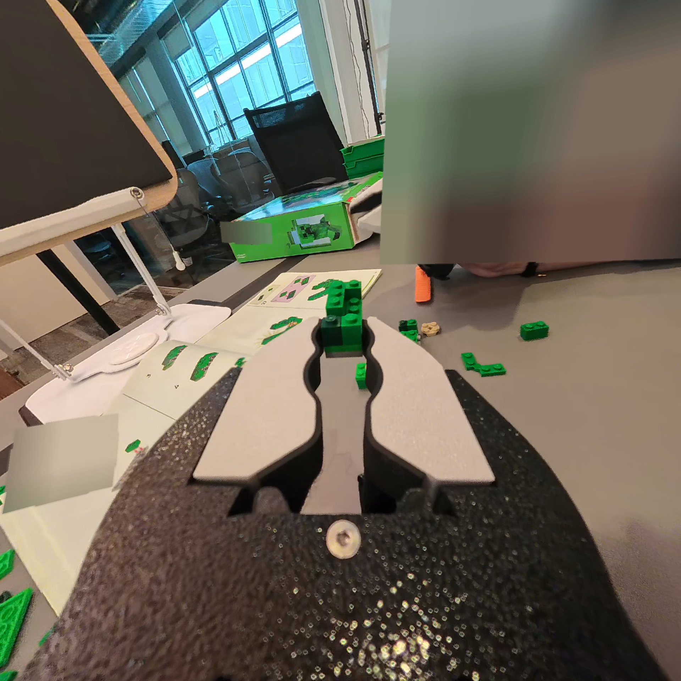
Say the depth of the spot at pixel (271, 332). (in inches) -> Approximately 12.9 inches.
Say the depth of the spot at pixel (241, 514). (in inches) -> Approximately 2.5 inches.
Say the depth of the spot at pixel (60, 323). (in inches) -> Approximately 112.8 inches.
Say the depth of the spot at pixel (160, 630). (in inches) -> Approximately 1.6 inches.
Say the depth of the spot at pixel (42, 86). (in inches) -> Approximately 11.2 inches.
